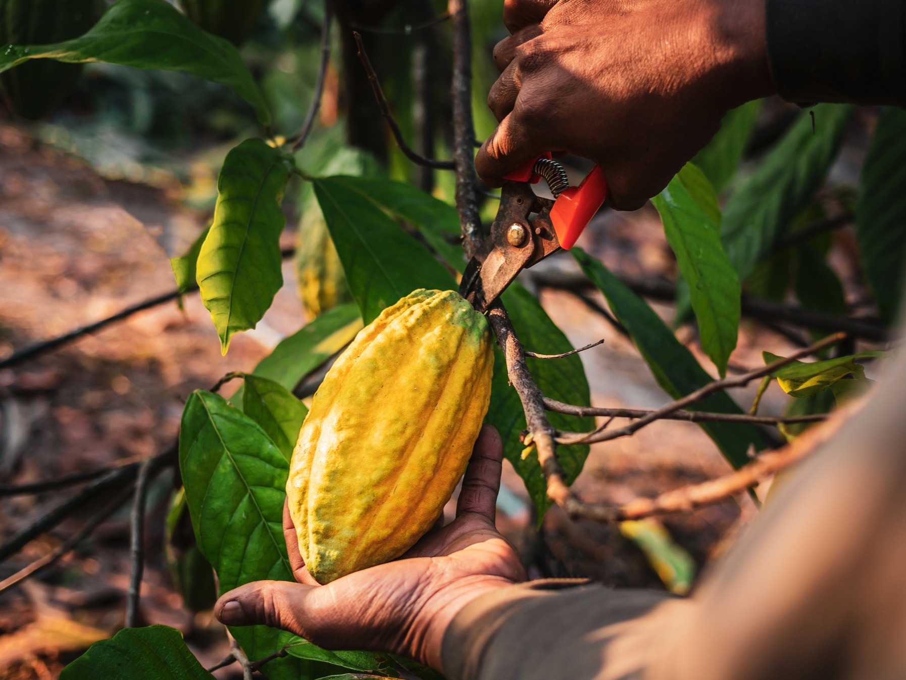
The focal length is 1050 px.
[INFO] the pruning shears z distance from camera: 21.8 inches
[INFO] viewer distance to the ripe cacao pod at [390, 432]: 19.8 inches
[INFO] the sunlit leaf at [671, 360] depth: 27.4 inches
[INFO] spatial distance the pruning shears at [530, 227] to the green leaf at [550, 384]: 4.5 inches
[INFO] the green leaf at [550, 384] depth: 24.7 inches
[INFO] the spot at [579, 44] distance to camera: 20.6 inches
